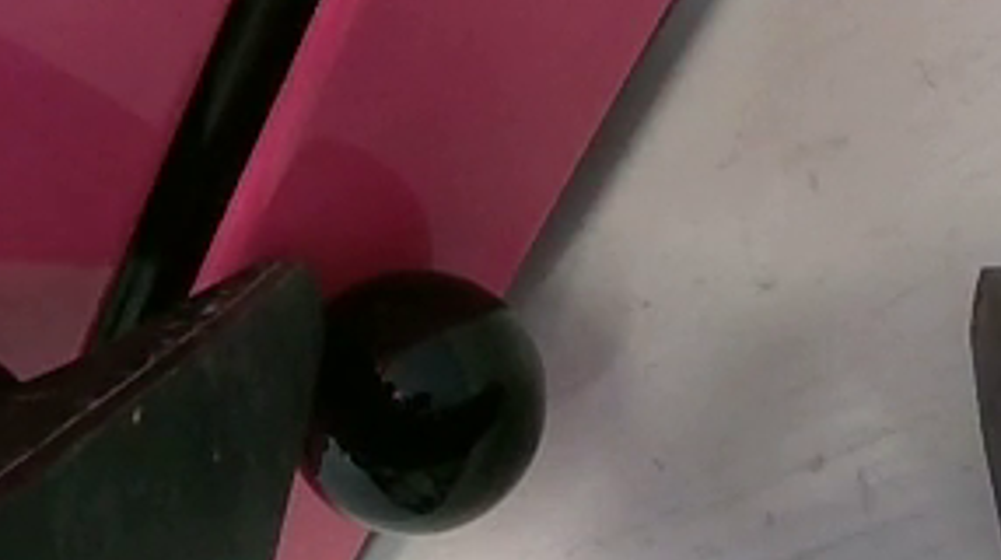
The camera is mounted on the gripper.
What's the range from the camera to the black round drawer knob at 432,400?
14.7cm.
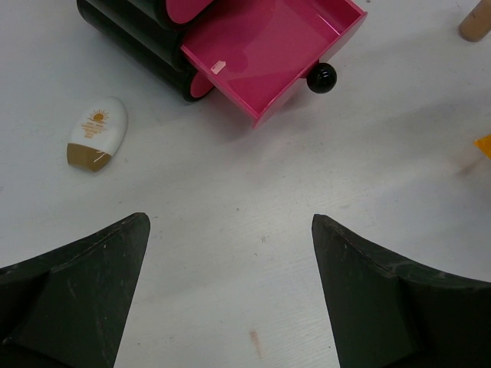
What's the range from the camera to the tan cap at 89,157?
34.9cm.
